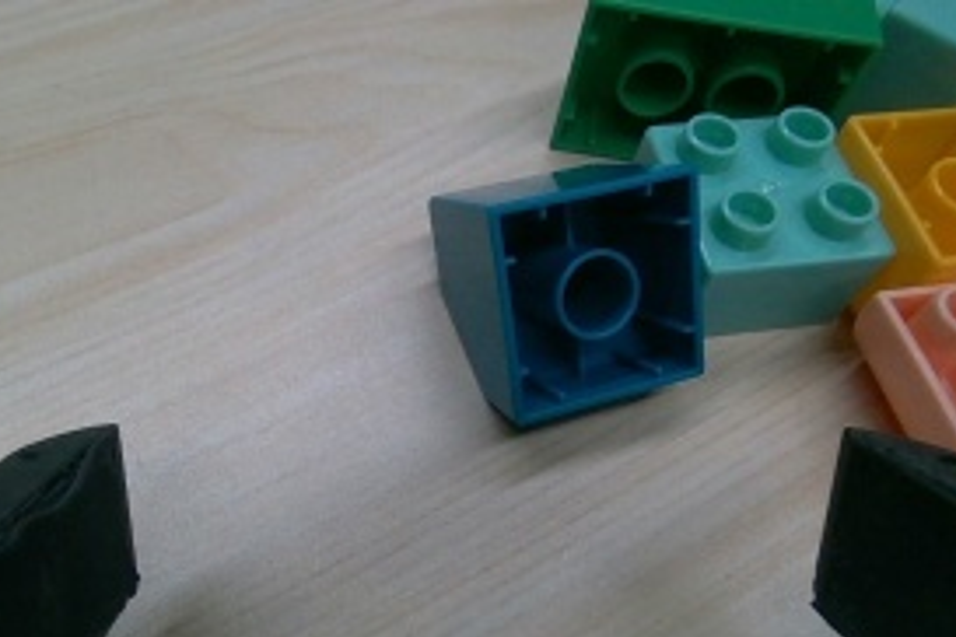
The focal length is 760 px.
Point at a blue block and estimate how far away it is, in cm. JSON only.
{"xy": [796, 239], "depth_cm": 11.7}
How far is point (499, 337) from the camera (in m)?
0.109
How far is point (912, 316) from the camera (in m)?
0.113
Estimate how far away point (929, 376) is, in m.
0.105
